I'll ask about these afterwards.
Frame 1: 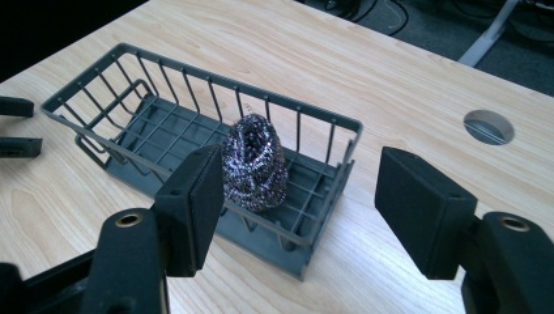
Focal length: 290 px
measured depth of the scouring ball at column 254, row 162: 0.18 metres
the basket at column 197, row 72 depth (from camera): 0.23 metres
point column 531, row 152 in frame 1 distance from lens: 0.28 metres
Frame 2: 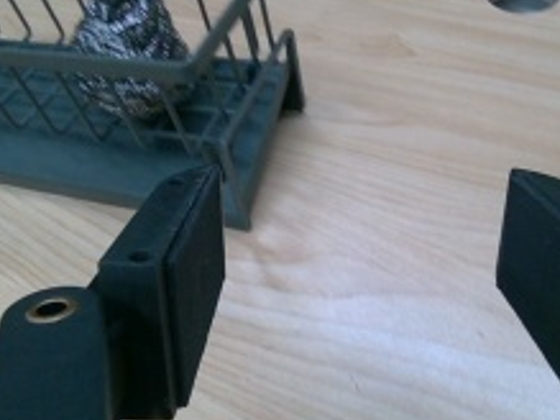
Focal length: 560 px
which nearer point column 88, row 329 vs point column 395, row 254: point column 88, row 329
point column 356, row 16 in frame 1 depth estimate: 1.56 metres
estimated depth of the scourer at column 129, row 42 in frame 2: 0.25 metres
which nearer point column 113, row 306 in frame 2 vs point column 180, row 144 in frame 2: point column 113, row 306 in frame 2
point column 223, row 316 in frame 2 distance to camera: 0.26 metres
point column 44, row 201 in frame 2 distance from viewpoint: 0.33 metres
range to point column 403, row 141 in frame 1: 0.30 metres
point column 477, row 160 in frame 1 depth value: 0.28 metres
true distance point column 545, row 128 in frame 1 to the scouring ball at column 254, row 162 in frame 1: 0.32 metres
